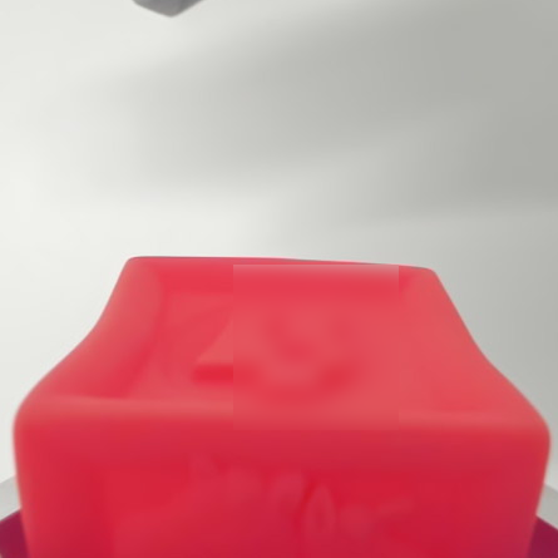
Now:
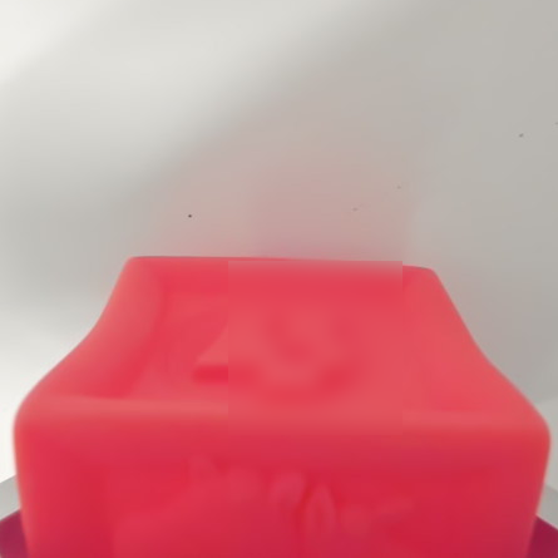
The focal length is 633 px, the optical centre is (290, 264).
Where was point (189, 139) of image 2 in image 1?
[318, 245]
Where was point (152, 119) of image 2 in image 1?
[304, 232]
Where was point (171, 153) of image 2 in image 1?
[307, 248]
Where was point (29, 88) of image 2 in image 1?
[255, 206]
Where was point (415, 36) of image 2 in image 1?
[428, 229]
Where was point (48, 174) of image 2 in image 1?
[249, 243]
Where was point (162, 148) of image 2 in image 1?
[304, 245]
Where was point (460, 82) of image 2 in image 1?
[442, 253]
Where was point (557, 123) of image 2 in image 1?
[478, 280]
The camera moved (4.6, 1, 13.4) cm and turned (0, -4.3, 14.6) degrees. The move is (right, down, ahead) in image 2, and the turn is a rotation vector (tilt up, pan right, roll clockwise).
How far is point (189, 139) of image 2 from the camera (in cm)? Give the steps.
Match in image 1: (318, 245)
Lens distortion: small
Without the rotation = (318, 245) rotated by (0, 4.3, -14.6) degrees = (360, 232)
Parallax in x = 360 - 189 = 171 px
Pixels from centre = 360 - 290 = 70 px
Depth = (focal length * move right - pixels from centre * move ahead) / parallax = (633 * 4.6 - 70 * 13.4) / 171 = (2911.8 - 938) / 171 = 1973.8 / 171 = 11.5 cm
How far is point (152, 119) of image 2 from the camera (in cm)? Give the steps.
Match in image 1: (304, 232)
Lens distortion: small
Without the rotation = (304, 232) rotated by (0, 4.3, -14.6) degrees = (343, 223)
Parallax in x = 343 - 152 = 191 px
Pixels from centre = 343 - 290 = 53 px
Depth = (focal length * move right - pixels from centre * move ahead) / parallax = (633 * 4.6 - 53 * 13.4) / 191 = (2911.8 - 710.2) / 191 = 2201.6 / 191 = 11.5 cm
